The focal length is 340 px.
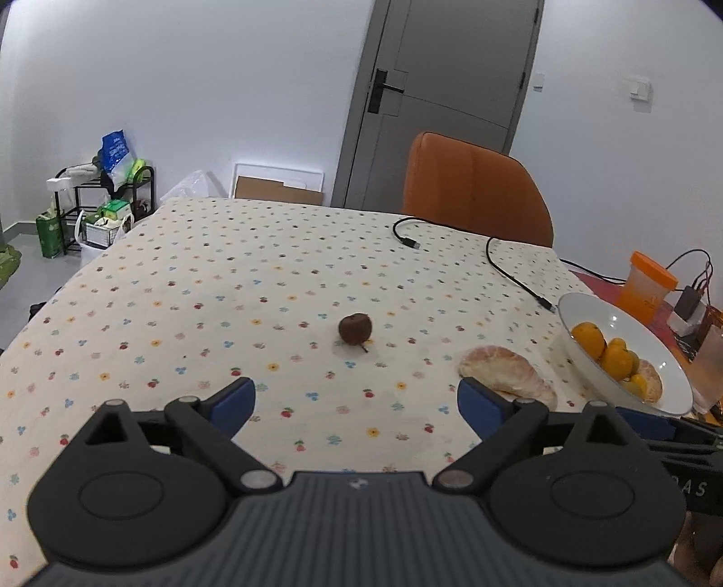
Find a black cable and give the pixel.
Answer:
[518,282]

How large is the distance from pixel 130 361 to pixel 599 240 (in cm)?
130.4

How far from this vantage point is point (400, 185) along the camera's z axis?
1.639 m

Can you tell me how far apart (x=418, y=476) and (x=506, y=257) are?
0.501m

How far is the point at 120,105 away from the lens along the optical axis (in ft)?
4.001

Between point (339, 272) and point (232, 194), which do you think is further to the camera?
point (232, 194)

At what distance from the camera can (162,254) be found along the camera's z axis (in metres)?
0.303

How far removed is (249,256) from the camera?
0.336 meters

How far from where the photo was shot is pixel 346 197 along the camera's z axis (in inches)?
65.25

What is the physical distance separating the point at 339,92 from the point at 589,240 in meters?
1.274

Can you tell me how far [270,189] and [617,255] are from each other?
59.24 inches

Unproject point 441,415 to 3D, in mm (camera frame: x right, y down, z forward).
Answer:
(54, 75, 209)

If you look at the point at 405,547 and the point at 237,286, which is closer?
the point at 405,547

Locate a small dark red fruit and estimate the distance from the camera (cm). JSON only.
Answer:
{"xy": [355, 328], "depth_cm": 24.4}

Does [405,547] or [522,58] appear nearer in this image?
[405,547]

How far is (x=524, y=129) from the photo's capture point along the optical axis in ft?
4.649

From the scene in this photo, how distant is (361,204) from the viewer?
168.3 centimetres

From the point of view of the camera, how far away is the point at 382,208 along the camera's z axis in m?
1.701

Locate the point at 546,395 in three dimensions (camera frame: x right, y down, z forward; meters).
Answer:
(0.145, 0.072, 0.224)
